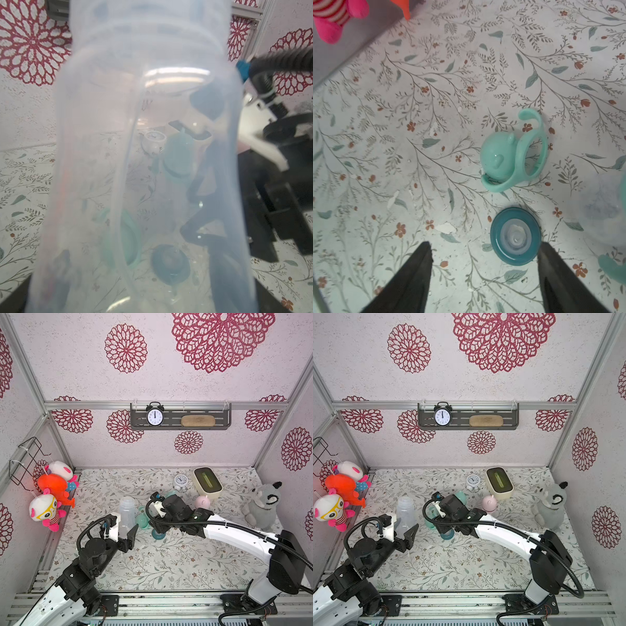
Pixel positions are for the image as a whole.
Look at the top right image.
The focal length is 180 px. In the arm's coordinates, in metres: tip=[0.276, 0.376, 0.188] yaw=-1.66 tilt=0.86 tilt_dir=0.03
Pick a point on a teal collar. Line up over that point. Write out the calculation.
Teal collar: pixel (514, 235)
Going straight down, the gripper lands at: (501, 240)
Gap right in the image ≈ 0.018 m
Gap up in the image ≈ 0.006 m
Image right, in the arm's axes = (cos(yaw), sin(yaw)) = (cos(-1.66), sin(-1.66)) = (-0.089, -0.996)
Image up, in the arm's axes = (-sin(yaw), cos(yaw)) = (0.996, -0.089)
Move = gap right × image right + gap up × image up = 0.018 × (-0.089, -0.996) + 0.006 × (0.996, -0.089) = (0.004, -0.018) m
New position = tip + move = (0.276, 0.376) + (0.004, -0.018) = (0.280, 0.358) m
Distance to move = √(0.004² + (-0.018)²) = 0.018 m
Lined up before the move (within 0.02 m)? 0.018 < 0.02, so yes
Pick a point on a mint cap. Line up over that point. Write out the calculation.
Mint cap: pixel (496, 159)
Going straight down, the gripper lands at: (501, 240)
Gap right in the image ≈ -0.002 m
Gap up in the image ≈ 0.094 m
Image right, in the arm's axes = (cos(yaw), sin(yaw)) = (cos(-1.66), sin(-1.66)) = (-0.089, -0.996)
Image up, in the arm's axes = (-sin(yaw), cos(yaw)) = (0.996, -0.089)
Move = gap right × image right + gap up × image up = -0.002 × (-0.089, -0.996) + 0.094 × (0.996, -0.089) = (0.094, -0.006) m
New position = tip + move = (0.276, 0.376) + (0.094, -0.006) = (0.370, 0.370) m
Distance to move = √(0.094² + (-0.006)²) = 0.094 m
Lined up before the move (within 0.02 m)? 0.094 ≥ 0.02, so no
